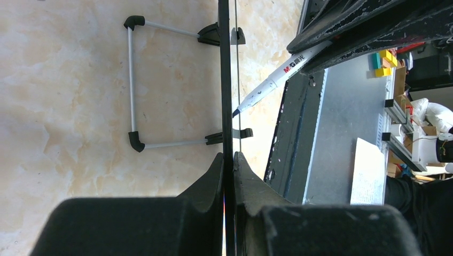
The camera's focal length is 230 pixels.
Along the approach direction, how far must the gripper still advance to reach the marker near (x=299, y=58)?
1.8 inches or so.
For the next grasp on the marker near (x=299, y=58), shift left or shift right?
Should be right.
